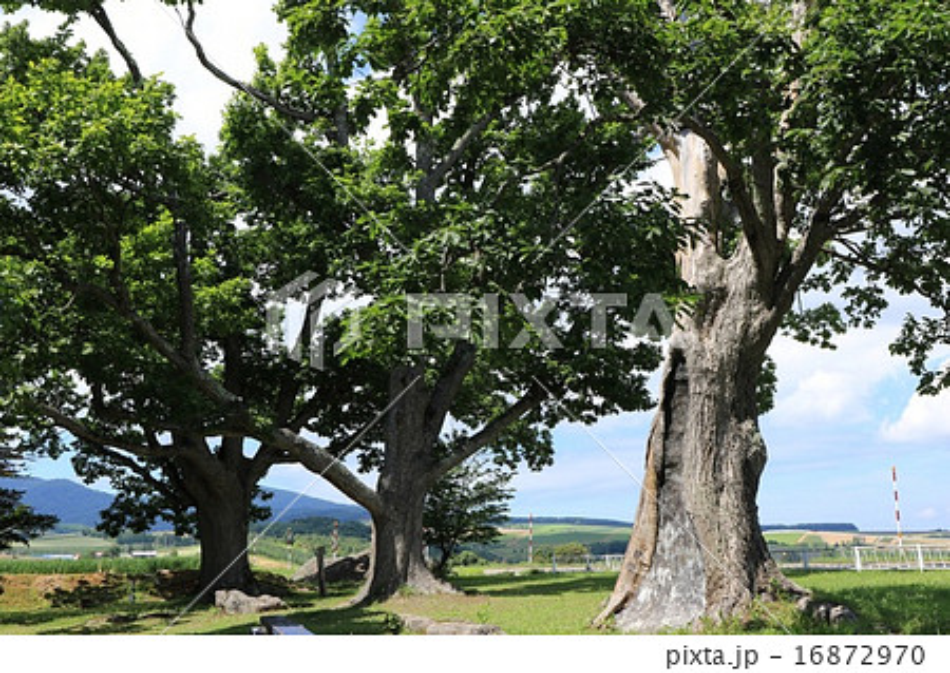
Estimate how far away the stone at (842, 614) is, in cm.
1060.9
